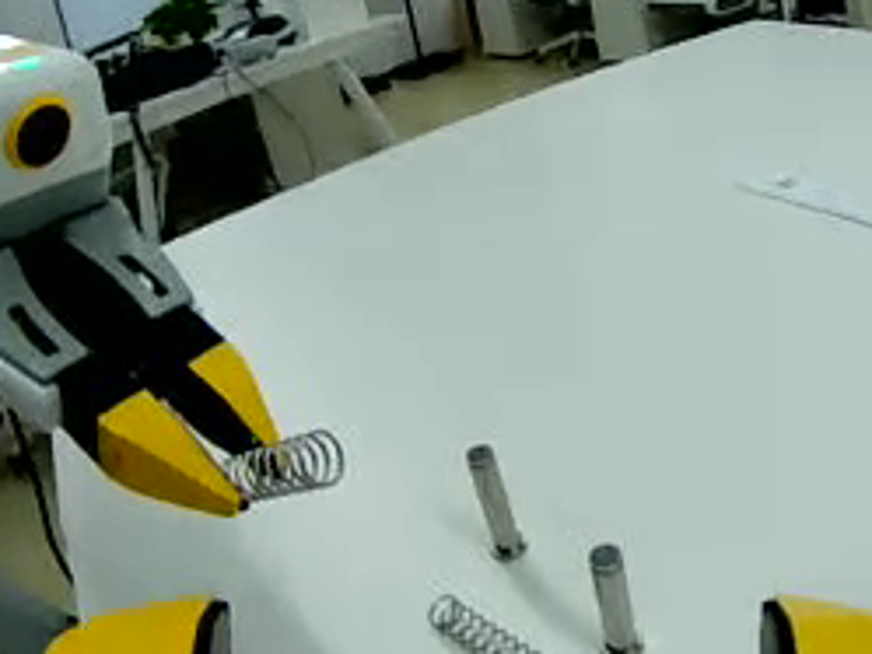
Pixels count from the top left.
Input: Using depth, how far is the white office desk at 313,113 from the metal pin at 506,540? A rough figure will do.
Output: 109 inches
